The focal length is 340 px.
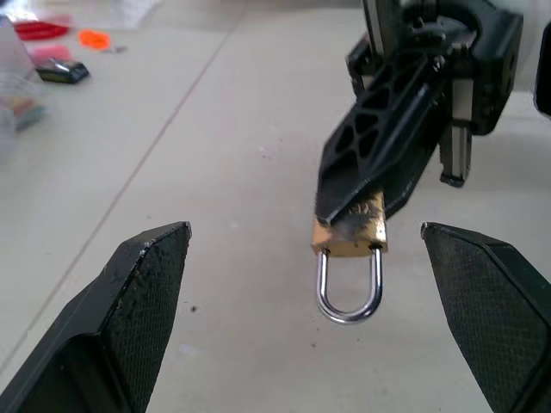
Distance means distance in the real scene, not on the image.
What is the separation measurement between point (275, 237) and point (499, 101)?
15.3 cm

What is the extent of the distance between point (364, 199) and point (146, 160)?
24.1cm

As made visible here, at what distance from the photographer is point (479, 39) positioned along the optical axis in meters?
0.110

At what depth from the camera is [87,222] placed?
24.9 cm

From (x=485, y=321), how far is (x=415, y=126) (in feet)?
0.201

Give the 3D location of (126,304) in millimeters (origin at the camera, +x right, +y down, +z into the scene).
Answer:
(-28, 18, 63)

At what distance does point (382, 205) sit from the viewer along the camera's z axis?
0.105 m

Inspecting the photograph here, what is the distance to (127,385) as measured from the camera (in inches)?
2.47

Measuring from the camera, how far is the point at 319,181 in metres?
0.110

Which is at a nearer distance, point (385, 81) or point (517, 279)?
point (517, 279)

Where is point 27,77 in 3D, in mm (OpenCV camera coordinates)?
(-281, -150, 384)

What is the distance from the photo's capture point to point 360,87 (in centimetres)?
14.5

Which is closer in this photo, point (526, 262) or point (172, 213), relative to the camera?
point (526, 262)

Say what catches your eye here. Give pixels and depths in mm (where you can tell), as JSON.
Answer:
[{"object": "brass padlock", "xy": [349, 237], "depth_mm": 102}, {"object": "silvery shackle", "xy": [349, 287]}]

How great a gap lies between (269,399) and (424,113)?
14.6 centimetres

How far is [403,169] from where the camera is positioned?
109 mm

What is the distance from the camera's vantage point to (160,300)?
0.077 metres

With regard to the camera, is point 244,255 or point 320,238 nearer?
point 320,238
